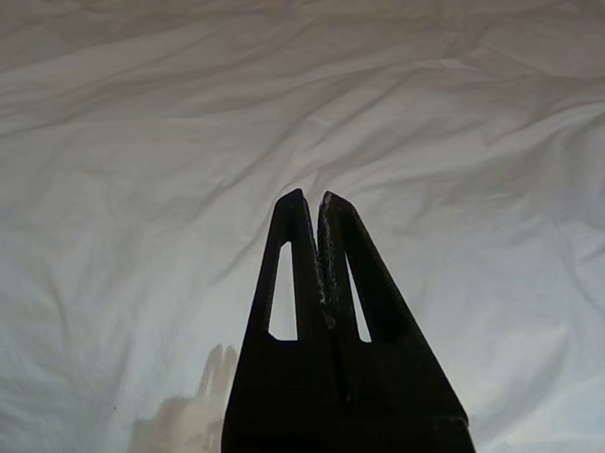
Give me the depth of point x=527, y=351. Answer in centimetres. Number only.
37.2
Distance of point x=148, y=380 relative to point x=415, y=111 in centimetres? Number only.
39.5
I'm checking: point x=100, y=328 further than 70 cm from the camera?
No.
Does point x=213, y=394 fall at a range of less than 20 cm from the camera?
No.
Give the depth of point x=148, y=380 relative to the camera. Answer in centimetres. Number only.
38.7
How far does the camera sit from point x=415, y=111 in centimetres? Number only.
52.0
how far between point x=376, y=54 and point x=213, y=394
Answer in centimetres. Number only.
52.9
depth from camera for point x=196, y=42
Answer in centimetres. Number only.
67.6
